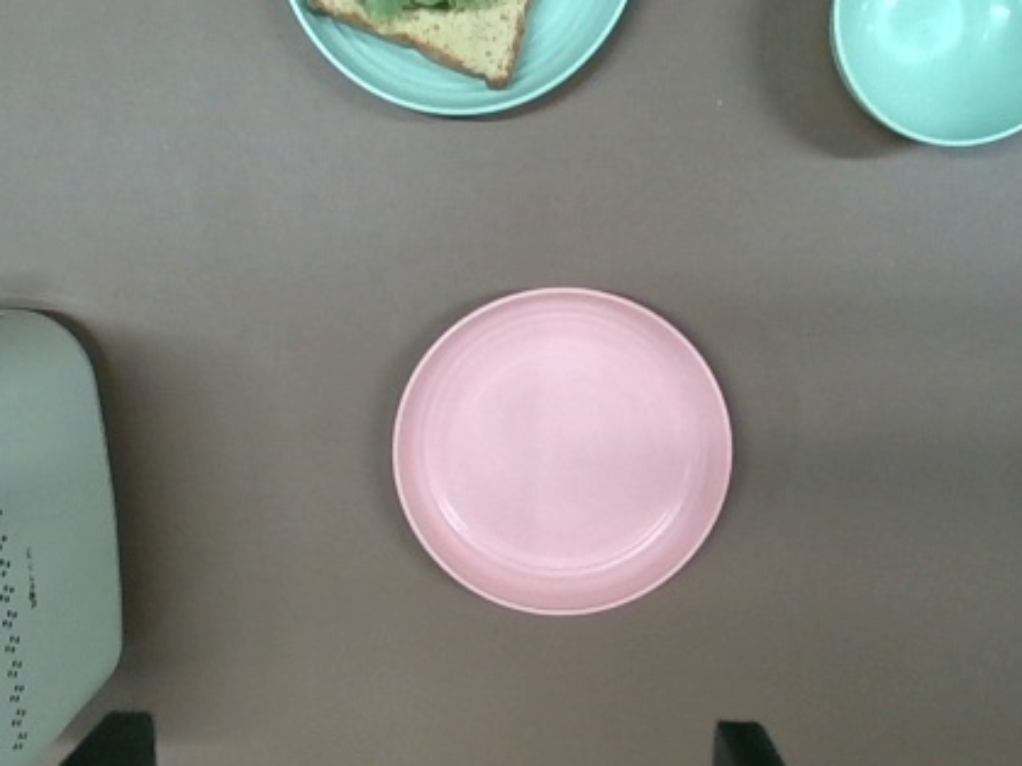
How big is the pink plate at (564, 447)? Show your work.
Physical size ≈ 20.2 cm
Edges: (393, 452), (732, 452)
Apparent size = 732 − 393 = 339 px
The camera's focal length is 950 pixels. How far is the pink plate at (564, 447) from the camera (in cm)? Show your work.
Depth = focal length × physical size / apparent size = 950 × 20.2 / 339 = 56.6 cm
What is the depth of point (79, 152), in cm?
54.9
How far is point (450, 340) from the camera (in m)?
0.55
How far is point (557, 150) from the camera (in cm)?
54.3
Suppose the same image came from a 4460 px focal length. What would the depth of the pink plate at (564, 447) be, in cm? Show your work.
Depth = focal length × physical size / apparent size = 4460 × 20.2 / 339 = 265.8 cm
